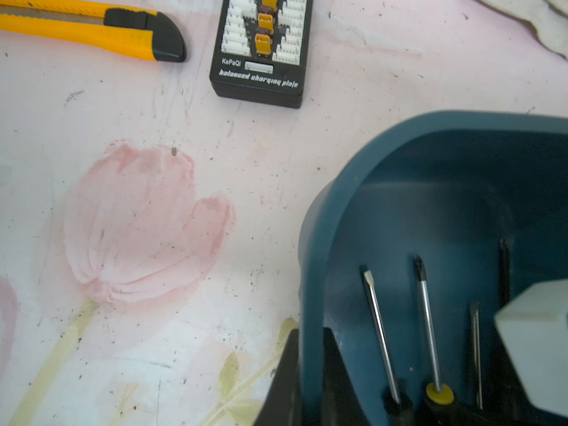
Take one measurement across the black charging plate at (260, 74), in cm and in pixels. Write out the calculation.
True size ≈ 6.7 cm
Opposite edges: (215, 44), (307, 54)
Size in pixels = √((307 − 215)² + (54 − 44)²) = 93 px
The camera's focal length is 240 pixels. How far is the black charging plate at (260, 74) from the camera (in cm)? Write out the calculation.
Distance = focal length × true size ÷ size in pixels = 240 × 6.7 ÷ 93 = 17.3 cm
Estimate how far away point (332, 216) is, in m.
0.070
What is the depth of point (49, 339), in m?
0.152
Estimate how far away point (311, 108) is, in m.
0.188
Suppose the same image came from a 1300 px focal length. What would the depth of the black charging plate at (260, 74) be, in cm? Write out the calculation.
Distance = focal length × true size ÷ size in pixels = 1300 × 6.7 ÷ 93 = 93.7 cm
